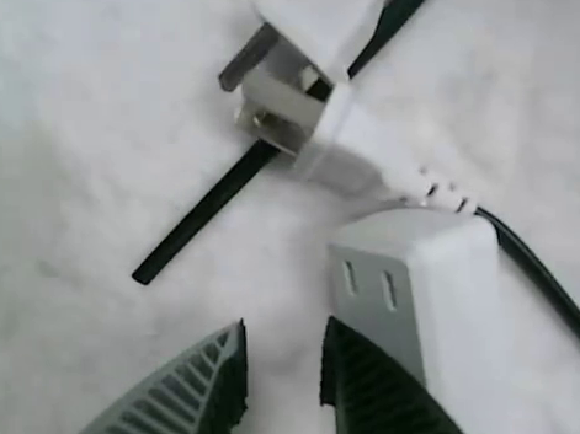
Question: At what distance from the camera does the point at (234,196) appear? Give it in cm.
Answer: Seen from the camera, the point at (234,196) lies at a depth of 13.6 cm.

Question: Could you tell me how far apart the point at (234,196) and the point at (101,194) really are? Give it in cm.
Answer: Taking depth into account, the point at (234,196) and the point at (101,194) are 3.5 cm apart.

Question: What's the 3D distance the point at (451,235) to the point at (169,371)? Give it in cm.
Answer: The actual distance between the point at (451,235) and the point at (169,371) is close to 6.1 cm.

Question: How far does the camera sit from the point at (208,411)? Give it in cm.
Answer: Looking through the camera, the point at (208,411) is about 9.8 cm away.

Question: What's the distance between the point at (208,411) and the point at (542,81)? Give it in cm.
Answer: Going straight from the point at (208,411) to the point at (542,81) covers 9.6 cm.

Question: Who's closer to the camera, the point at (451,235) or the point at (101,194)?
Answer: Of the point at (101,194) and the point at (451,235), the one nearer the lens is the point at (451,235).

